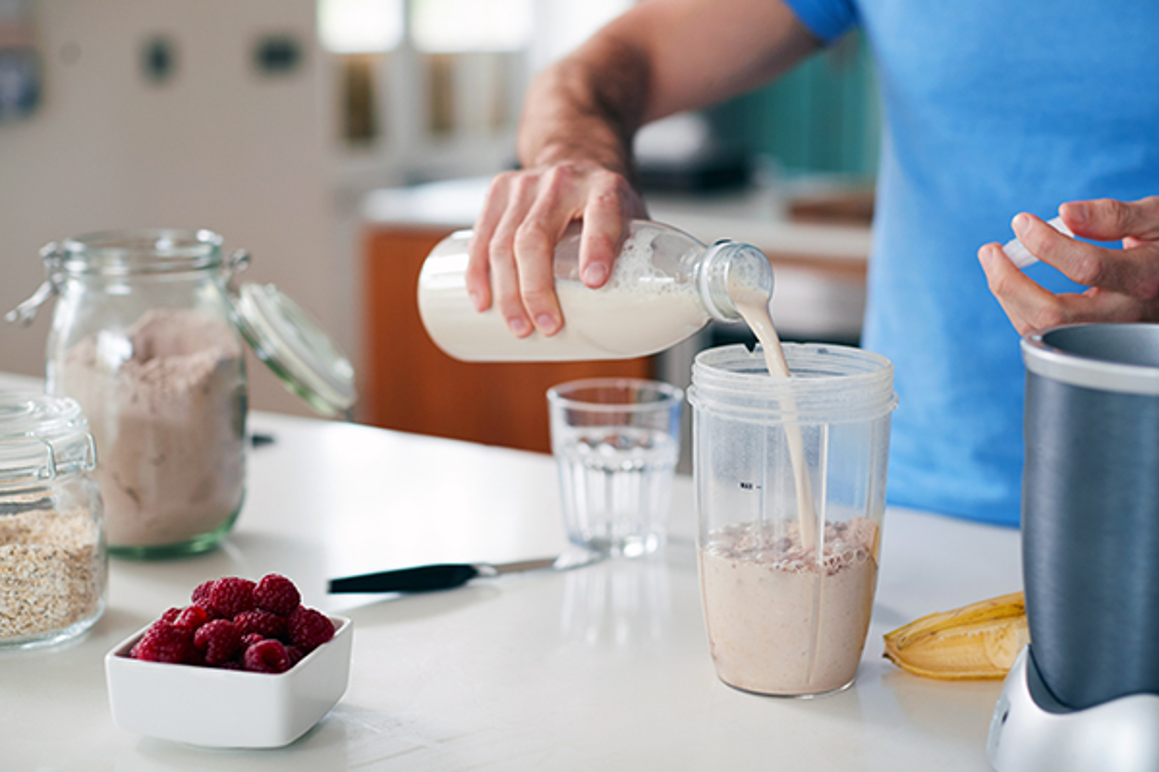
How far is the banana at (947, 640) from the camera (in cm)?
78.1
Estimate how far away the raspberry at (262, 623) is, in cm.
69.4
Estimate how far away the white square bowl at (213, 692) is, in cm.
67.3
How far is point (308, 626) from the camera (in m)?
0.704
